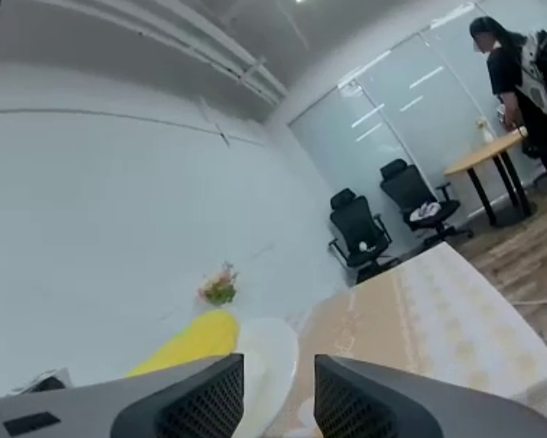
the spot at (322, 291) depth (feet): 5.8
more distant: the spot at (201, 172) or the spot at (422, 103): spot at (422, 103)
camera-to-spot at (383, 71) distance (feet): 7.9
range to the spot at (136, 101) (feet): 4.3
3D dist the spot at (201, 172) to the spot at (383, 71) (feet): 8.7
